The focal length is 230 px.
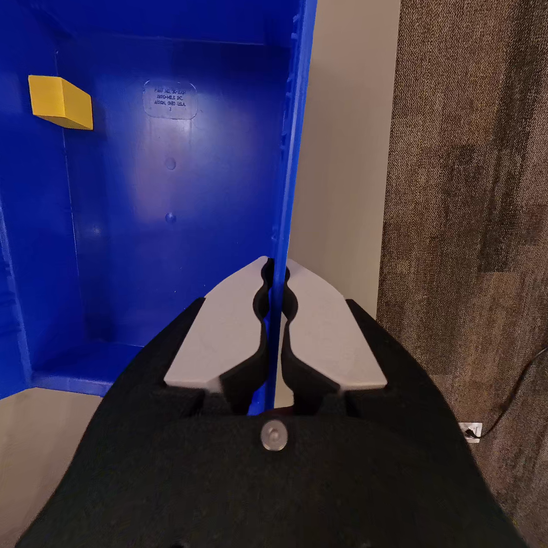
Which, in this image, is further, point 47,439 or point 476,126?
point 476,126

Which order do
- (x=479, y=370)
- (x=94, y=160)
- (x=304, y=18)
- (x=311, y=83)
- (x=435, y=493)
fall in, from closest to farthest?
1. (x=435, y=493)
2. (x=304, y=18)
3. (x=311, y=83)
4. (x=94, y=160)
5. (x=479, y=370)

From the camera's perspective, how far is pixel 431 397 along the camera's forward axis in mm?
62

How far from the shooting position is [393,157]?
2.961 ft

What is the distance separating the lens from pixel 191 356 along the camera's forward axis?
71 millimetres

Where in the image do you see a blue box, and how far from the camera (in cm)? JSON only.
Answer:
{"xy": [293, 148], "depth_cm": 9.8}

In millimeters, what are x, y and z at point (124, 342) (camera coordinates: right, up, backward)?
(-153, -70, -235)

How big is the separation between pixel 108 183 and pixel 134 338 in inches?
5.81

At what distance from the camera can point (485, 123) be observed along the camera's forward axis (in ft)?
2.80

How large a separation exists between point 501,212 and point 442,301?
16.33 inches

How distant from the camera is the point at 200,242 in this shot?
205 mm

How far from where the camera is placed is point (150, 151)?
7.52 inches

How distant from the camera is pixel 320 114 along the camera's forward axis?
0.18 metres

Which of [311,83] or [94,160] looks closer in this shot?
[311,83]

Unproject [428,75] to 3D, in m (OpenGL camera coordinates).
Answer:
(0.559, 0.718, -0.832)

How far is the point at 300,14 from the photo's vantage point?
0.10 metres

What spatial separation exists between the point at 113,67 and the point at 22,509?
0.53 m

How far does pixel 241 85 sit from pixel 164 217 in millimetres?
121
